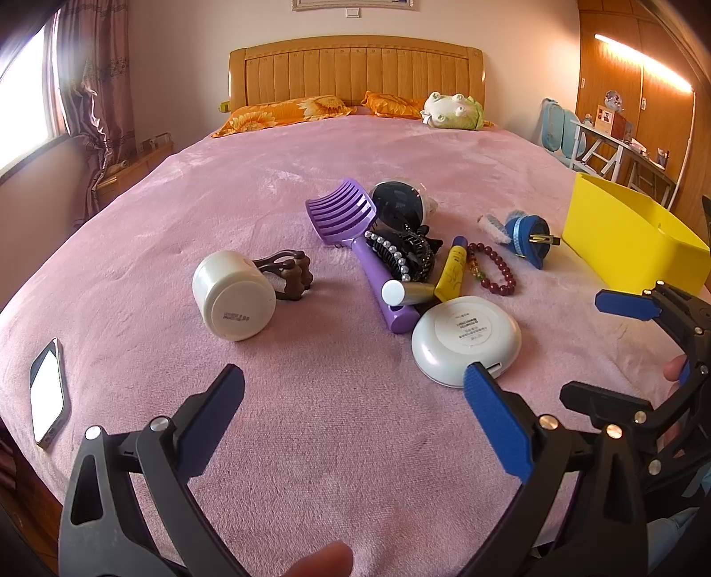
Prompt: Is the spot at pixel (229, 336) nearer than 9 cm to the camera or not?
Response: no

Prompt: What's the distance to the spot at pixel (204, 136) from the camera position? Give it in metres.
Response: 1.655

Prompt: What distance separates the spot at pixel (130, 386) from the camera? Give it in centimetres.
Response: 15.2

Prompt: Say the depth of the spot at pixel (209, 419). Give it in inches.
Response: 3.0

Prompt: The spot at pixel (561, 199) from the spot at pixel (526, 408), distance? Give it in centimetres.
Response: 67.1

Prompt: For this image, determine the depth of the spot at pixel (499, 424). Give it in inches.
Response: 3.0

